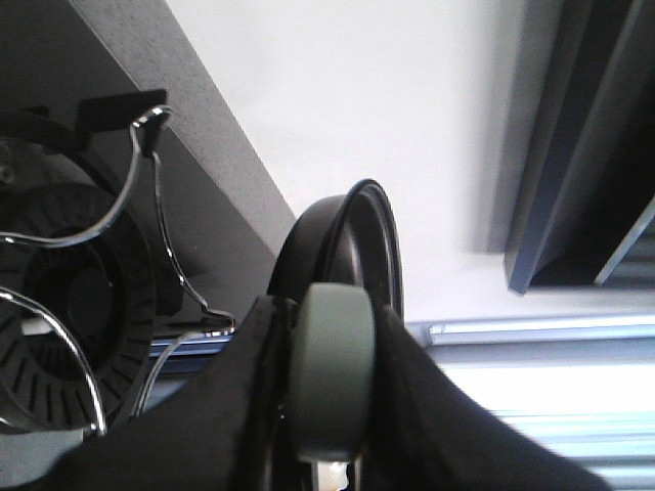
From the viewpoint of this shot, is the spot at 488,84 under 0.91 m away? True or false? true
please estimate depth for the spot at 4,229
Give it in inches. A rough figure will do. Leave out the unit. 8
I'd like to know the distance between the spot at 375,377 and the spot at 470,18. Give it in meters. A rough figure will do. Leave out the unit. 0.39
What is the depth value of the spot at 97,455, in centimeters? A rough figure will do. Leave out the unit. 6
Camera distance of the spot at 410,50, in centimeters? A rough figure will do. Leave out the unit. 45
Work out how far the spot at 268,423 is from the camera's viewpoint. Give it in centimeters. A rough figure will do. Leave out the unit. 9
